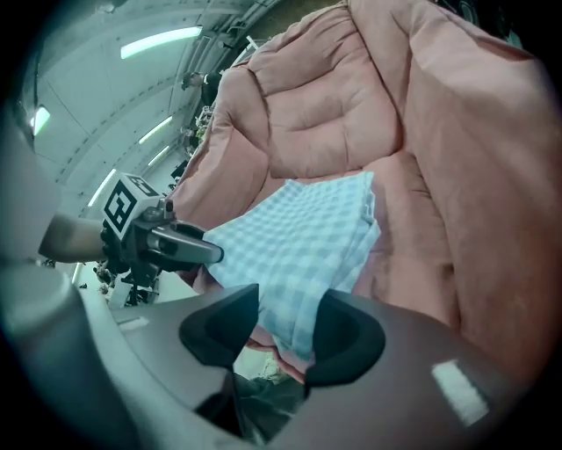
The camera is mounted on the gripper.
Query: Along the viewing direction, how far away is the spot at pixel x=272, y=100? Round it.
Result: around 33 cm
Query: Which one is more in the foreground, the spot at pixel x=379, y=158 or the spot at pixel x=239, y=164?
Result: the spot at pixel x=379, y=158
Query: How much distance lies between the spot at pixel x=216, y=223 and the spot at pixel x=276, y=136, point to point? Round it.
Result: around 29 cm
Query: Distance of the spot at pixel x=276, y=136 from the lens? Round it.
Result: around 35 cm
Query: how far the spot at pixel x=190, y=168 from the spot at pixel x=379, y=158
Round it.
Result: around 44 cm
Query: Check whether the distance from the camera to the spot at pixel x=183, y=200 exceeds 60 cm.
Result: nope
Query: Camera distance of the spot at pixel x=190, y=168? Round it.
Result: around 28 cm
